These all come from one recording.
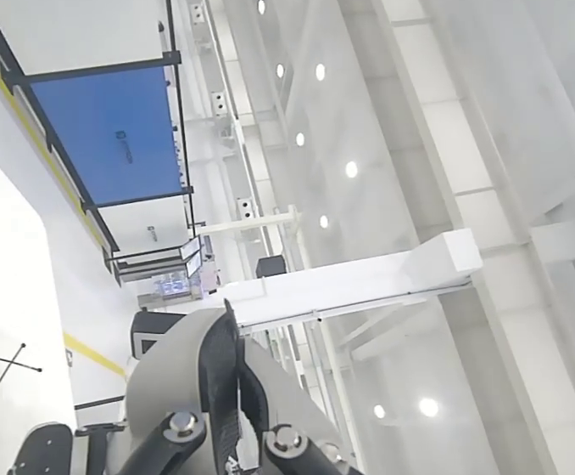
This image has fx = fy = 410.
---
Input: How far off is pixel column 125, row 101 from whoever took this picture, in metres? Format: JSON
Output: {"value_m": 2.60}
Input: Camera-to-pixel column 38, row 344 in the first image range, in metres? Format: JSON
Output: {"value_m": 0.56}
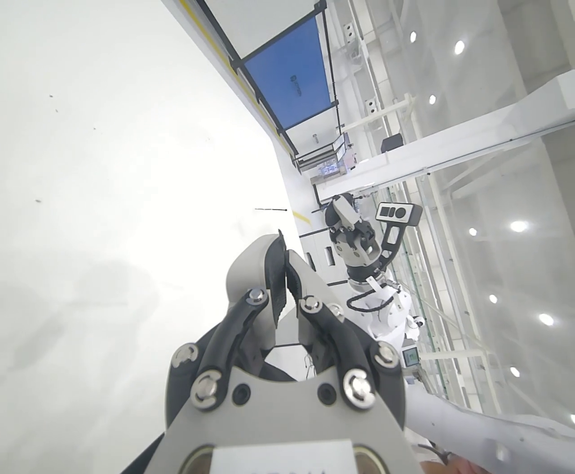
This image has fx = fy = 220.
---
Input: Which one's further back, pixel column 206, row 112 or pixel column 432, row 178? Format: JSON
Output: {"value": "pixel column 432, row 178"}
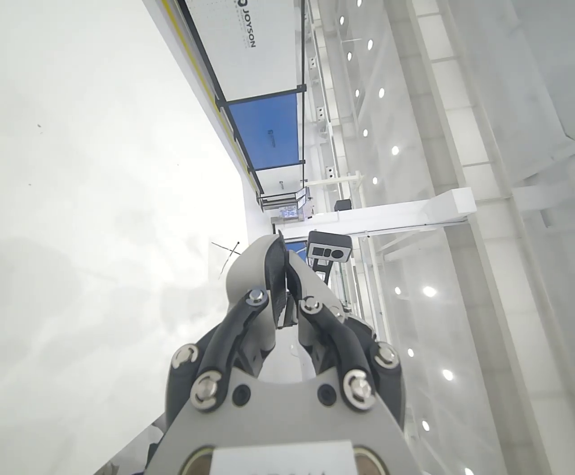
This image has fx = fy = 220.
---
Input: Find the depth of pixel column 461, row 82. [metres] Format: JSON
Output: {"value_m": 2.84}
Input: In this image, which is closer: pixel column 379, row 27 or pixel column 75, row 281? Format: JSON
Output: {"value": "pixel column 75, row 281"}
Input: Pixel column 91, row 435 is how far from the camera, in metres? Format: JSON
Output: {"value_m": 0.16}
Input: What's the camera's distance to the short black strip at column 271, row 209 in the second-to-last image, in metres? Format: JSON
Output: {"value_m": 0.56}
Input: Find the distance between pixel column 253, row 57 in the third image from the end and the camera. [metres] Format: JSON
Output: {"value_m": 6.14}
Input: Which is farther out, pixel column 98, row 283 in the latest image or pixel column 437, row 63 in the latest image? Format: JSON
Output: {"value": "pixel column 437, row 63 in the latest image"}
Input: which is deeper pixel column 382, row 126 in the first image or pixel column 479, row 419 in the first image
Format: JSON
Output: {"value": "pixel column 382, row 126 in the first image"}
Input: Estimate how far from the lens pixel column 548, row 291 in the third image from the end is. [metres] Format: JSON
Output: {"value_m": 2.73}
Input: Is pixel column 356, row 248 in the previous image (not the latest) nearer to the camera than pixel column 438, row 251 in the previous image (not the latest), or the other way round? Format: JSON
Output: {"value": "pixel column 356, row 248 in the previous image (not the latest)"}
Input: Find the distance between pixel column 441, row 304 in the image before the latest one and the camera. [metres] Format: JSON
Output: {"value_m": 4.57}
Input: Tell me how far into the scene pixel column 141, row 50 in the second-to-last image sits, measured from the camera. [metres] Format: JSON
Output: {"value_m": 0.25}
